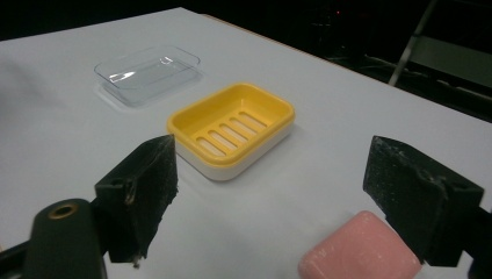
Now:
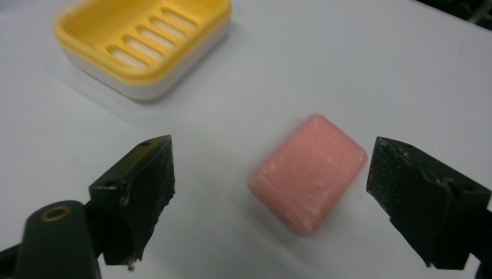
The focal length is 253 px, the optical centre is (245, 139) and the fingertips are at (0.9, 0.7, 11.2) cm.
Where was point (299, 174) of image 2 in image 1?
[348, 265]
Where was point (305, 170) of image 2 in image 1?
[355, 262]
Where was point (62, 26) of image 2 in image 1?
[172, 120]
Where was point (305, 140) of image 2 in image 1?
[355, 233]
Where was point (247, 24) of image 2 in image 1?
[308, 129]
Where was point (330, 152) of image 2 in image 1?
[380, 250]
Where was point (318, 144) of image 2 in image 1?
[368, 240]
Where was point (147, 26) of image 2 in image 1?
[228, 124]
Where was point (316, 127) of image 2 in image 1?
[366, 223]
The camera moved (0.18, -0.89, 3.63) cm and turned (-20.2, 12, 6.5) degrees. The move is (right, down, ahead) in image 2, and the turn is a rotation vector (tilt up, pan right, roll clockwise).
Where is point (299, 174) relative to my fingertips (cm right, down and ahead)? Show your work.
In image 1: (348, 265)
Lens distortion: small, but the point shifts too little to triangulate reliably
Depth by eye ≈ 16.2 cm
Right of the camera = (x − centre x) × depth ÷ focal length = (299 − 245) × 16.2 ÷ 253 = 3.5 cm
Down from the camera = (y − centre y) × depth ÷ focal length = (174 − 139) × 16.2 ÷ 253 = 2.2 cm
From the fingertips = (right, down, depth) − fingertips = (3.5, 2.2, 16.2) − (0.9, 0.7, 11.2) = (2.6, 1.5, 5.0) cm
If I closed now, would that point be between the fingertips? no
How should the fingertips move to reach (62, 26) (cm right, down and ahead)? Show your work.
In image 1: (172, 120)
Lens distortion: small, but the point shifts too little to triangulate reliably
Depth by eye ≈ 18.4 cm
Right of the camera ≈ -13.5 cm
Down from the camera ≈ -8.3 cm
From the fingertips = (right, down, depth) − fingertips = (-13.5, -8.3, 18.4) − (0.9, 0.7, 11.2) = (-14.4, -9.0, 7.2) cm
If I closed now, would that point be between the fingertips? no
